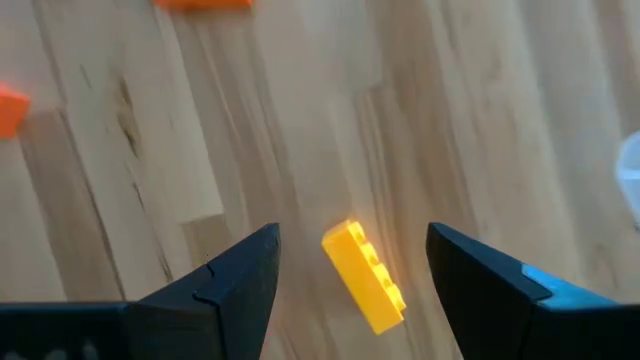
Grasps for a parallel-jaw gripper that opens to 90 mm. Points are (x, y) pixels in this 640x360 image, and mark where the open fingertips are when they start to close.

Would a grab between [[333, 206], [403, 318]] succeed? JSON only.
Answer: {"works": true}

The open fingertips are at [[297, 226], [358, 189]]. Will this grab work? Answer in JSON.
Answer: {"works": false, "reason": "slips"}

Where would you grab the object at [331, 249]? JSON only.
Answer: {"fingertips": [[333, 284], [394, 249]]}

